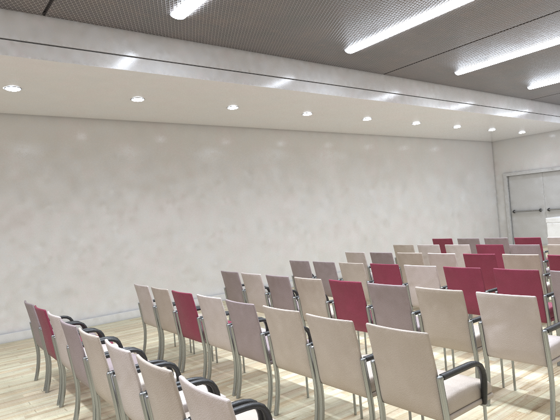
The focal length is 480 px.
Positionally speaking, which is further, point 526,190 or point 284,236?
point 526,190

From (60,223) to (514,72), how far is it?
8755mm

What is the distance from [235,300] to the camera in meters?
6.58

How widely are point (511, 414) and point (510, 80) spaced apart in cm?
830

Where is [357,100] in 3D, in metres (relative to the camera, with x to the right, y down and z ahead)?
(1.36, -1.93, 8.55)

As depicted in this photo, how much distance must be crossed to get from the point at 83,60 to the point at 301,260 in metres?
6.68

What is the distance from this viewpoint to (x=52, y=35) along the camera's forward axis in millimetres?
5418

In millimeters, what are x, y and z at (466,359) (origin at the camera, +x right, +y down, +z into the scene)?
(1879, 1495, 4879)

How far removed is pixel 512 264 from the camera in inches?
235

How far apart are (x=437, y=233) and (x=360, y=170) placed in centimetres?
356

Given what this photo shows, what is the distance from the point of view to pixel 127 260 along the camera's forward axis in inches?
337

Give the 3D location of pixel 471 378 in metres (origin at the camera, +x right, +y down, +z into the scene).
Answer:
(1.19, 1.05, 3.03)

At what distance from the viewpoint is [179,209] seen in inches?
363

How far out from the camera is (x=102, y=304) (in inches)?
325

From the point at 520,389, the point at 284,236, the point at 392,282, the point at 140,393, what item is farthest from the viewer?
the point at 284,236

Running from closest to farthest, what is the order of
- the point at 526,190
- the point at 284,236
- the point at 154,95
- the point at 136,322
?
1. the point at 154,95
2. the point at 136,322
3. the point at 284,236
4. the point at 526,190

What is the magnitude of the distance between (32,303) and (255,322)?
523 cm

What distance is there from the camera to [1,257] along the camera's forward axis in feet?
24.3

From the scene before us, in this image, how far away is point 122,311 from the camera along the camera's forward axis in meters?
8.46

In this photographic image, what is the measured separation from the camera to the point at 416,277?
5.63 m

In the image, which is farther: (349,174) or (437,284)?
(349,174)

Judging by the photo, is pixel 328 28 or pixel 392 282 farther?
pixel 328 28

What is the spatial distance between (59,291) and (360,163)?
25.0ft
